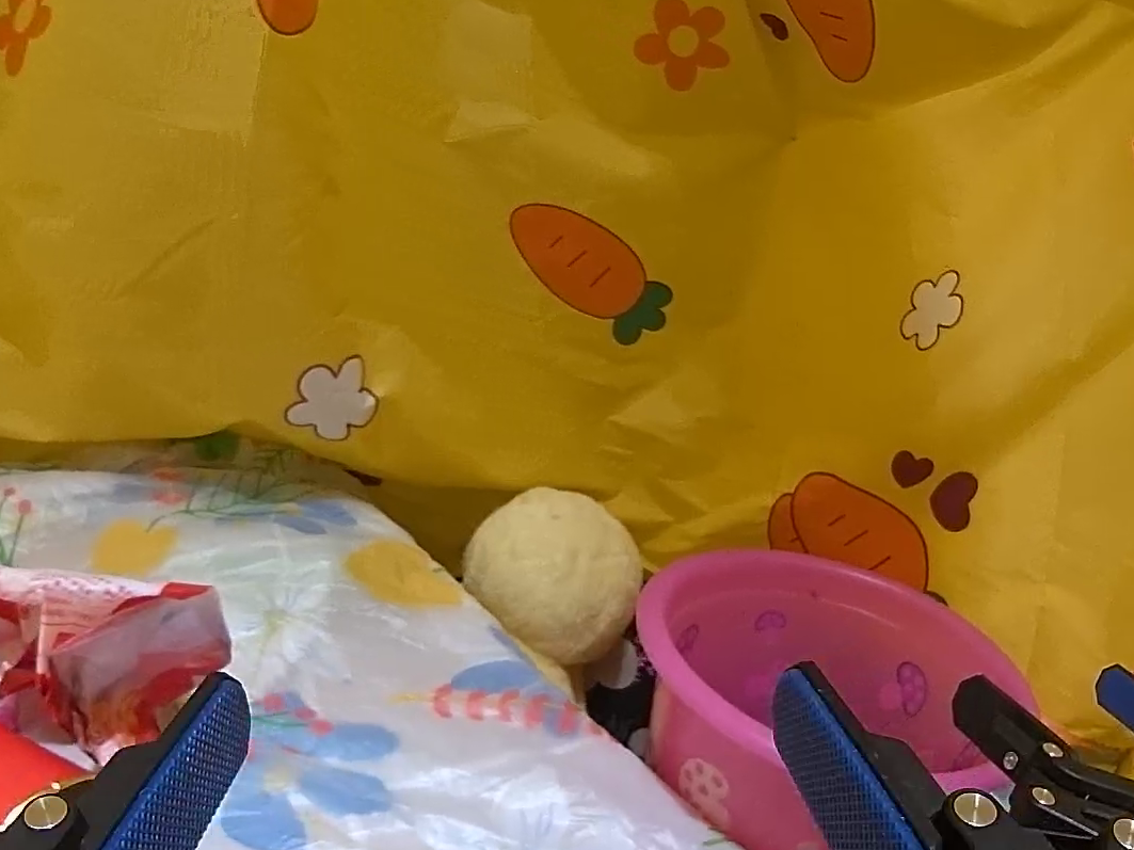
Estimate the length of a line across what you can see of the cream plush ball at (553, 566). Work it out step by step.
Physical size ≈ 13.4 cm
Opposite edges: (497, 510), (621, 634)
Apparent size = √((621 − 497)² + (634 − 510)²) = 175 px
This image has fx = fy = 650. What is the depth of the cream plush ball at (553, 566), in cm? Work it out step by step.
Depth = focal length × physical size / apparent size = 650 × 13.4 / 175 = 49.8 cm
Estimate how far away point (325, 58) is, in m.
0.317
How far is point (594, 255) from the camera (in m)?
0.519
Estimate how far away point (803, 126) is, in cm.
48.5
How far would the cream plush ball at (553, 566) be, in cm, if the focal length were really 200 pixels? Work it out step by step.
Depth = focal length × physical size / apparent size = 200 × 13.4 / 175 = 15.3 cm
